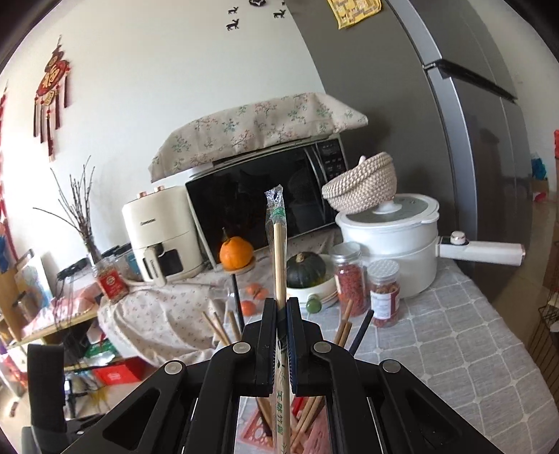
camera to the holder near column 256, row 433 distance pls
Answer: 15.3 centimeters
With the spot at column 438, row 274 as zero, what's the depth of the spot at column 314, row 150?
Answer: 16.6 centimeters
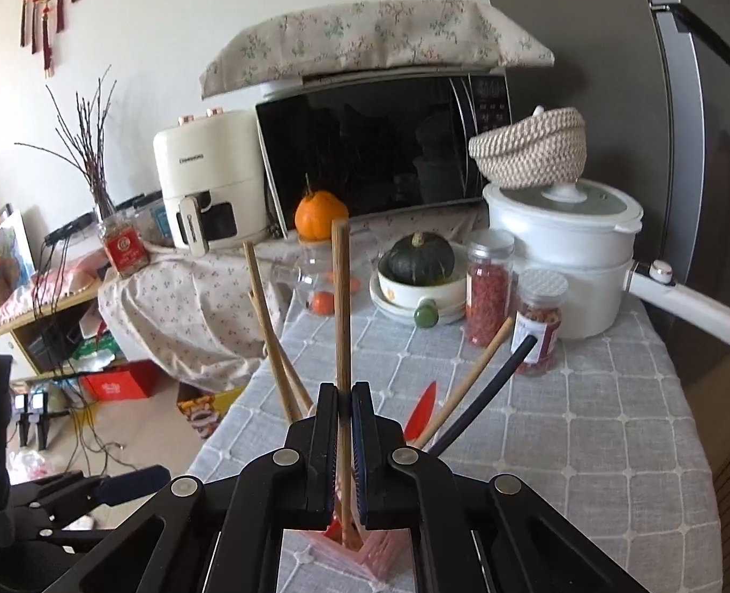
camera to the floral cloth near column 376, row 34 distance pls
Answer: 39.7 centimeters
With the spot at column 361, row 406 as zero, what's the depth of the spot at column 547, row 474?
Answer: 14.3 centimeters
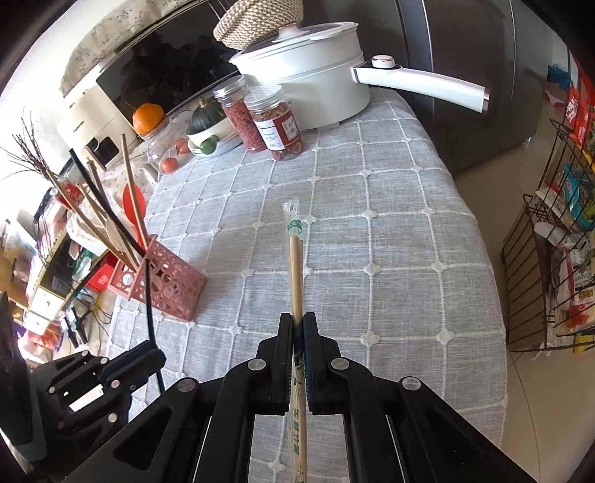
camera to the table near column 390, row 230 distance pls
Answer: 23.4 centimeters
